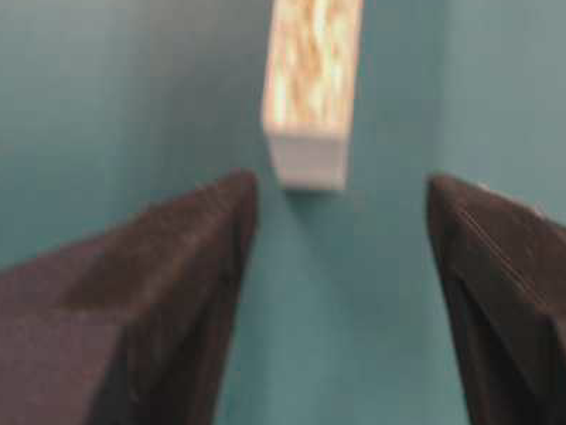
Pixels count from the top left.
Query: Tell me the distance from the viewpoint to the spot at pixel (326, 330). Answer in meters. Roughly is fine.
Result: 0.21 m
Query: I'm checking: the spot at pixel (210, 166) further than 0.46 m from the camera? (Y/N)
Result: N
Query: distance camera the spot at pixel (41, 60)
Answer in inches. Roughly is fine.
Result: 9 in
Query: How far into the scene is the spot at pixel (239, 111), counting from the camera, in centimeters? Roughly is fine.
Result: 22 cm
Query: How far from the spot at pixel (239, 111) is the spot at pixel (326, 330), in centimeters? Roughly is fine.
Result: 6 cm
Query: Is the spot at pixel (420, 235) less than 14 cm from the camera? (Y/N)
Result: N
